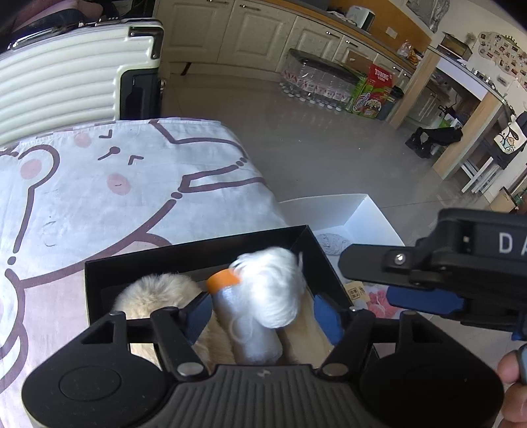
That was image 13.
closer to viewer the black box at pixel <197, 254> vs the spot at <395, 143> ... black box at pixel <197, 254>
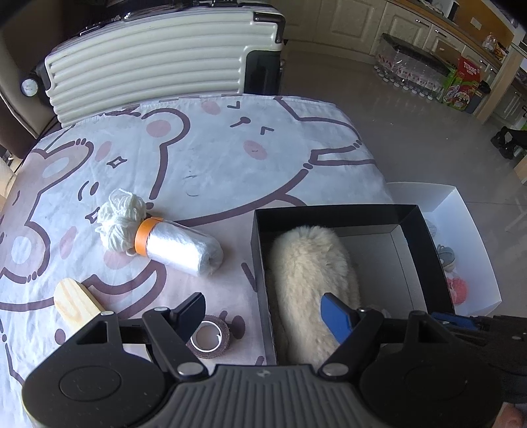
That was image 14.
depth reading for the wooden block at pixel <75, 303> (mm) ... 206
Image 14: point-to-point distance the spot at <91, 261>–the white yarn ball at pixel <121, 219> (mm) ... 76
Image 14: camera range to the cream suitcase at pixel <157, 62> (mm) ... 322
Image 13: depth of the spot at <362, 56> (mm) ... 1159
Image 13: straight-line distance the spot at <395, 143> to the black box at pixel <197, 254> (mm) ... 1511
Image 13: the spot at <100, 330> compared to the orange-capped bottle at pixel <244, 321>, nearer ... spot at <100, 330>
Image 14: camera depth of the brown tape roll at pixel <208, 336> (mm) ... 217
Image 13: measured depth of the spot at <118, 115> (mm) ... 335
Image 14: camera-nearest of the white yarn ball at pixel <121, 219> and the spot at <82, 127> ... white yarn ball at pixel <121, 219>
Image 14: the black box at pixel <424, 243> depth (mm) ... 242
